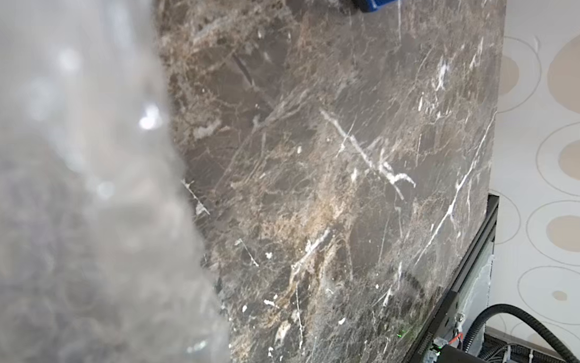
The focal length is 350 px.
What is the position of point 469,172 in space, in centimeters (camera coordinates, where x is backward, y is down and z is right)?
(-49.9, -0.9, 21.3)

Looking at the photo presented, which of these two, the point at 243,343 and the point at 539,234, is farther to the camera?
the point at 539,234

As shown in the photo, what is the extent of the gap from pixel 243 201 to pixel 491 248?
0.606 m

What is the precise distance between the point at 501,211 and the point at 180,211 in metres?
0.656

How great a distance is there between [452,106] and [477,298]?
14.44 inches

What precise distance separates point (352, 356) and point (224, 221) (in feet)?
0.656

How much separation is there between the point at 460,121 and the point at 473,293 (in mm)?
294

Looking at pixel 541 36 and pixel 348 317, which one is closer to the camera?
pixel 348 317

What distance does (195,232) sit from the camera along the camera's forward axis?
0.149m

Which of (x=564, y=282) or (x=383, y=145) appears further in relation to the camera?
(x=564, y=282)

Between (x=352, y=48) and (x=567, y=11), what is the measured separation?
0.430 meters

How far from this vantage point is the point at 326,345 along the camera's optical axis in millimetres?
266

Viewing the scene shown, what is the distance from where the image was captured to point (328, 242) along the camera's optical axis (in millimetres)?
245

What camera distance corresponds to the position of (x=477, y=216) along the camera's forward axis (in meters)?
0.573

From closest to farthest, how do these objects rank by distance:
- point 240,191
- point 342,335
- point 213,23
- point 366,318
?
1. point 213,23
2. point 240,191
3. point 342,335
4. point 366,318

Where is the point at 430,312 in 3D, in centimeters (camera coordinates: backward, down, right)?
(-47.3, 14.9, 16.2)

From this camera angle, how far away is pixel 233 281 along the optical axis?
0.174 meters

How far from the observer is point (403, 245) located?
359 mm

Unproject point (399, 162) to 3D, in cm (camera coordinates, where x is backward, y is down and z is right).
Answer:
(-31.8, -1.4, 8.5)

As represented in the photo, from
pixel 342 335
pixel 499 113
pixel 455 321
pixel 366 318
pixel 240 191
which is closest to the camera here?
pixel 240 191

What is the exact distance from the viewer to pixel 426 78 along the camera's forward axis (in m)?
0.334

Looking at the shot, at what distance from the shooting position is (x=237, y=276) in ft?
0.578

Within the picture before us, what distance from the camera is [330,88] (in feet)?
0.717
